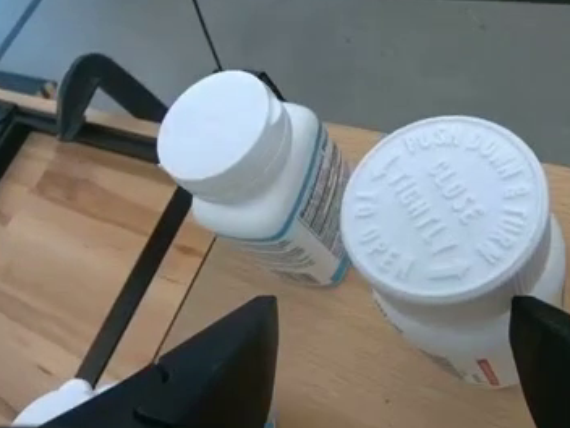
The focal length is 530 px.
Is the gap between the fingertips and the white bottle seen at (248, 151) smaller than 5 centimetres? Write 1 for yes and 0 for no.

0

